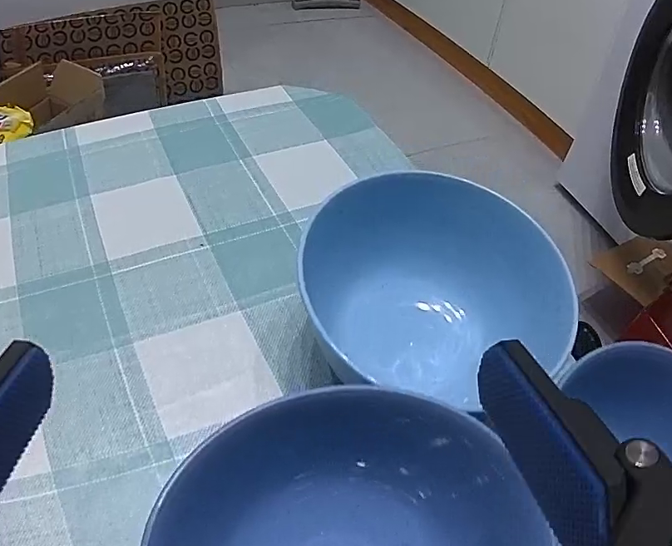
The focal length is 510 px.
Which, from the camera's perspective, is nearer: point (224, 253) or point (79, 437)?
point (79, 437)

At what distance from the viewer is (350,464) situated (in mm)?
246

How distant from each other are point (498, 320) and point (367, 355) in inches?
3.61

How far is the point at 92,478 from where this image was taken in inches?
10.05

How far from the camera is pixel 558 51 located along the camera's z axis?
1165 mm

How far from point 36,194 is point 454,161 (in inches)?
41.38

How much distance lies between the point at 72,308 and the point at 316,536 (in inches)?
8.71

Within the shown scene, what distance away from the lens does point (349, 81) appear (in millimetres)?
1430

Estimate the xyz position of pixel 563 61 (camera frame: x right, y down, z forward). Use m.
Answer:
(0.618, -0.525, 1.169)

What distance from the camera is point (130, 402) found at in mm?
291

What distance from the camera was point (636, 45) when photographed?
2.779 ft

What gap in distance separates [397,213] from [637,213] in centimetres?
67.6

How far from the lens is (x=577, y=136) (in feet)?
3.630

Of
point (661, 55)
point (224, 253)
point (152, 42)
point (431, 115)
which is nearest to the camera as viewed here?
point (224, 253)

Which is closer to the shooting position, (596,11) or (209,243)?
(209,243)

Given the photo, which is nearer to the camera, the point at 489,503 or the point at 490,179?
the point at 489,503

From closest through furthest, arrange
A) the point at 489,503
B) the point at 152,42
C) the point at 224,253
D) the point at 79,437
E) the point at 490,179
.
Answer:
the point at 489,503, the point at 79,437, the point at 224,253, the point at 152,42, the point at 490,179

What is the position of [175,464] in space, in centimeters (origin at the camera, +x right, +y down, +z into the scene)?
(-8.9, 11.4, 27.3)

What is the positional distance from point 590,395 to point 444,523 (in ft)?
0.370

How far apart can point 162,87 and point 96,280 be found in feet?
2.605

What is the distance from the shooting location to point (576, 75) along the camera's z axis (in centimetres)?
114.5

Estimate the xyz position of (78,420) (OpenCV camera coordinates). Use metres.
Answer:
(-0.152, 0.096, 0.276)

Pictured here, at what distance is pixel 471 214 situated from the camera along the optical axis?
33.8 centimetres
